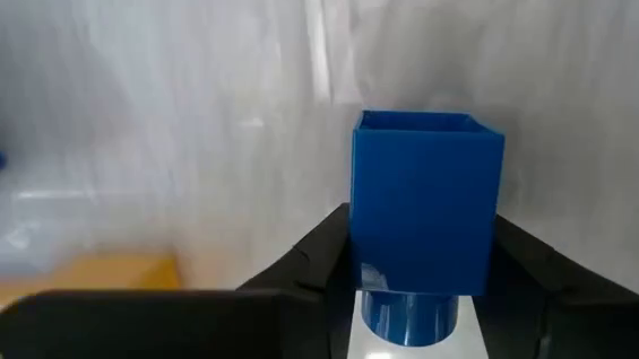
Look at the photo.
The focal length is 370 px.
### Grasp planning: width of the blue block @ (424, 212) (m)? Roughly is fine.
0.03 metres wide.

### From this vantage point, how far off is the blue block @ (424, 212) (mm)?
That's 75 millimetres.

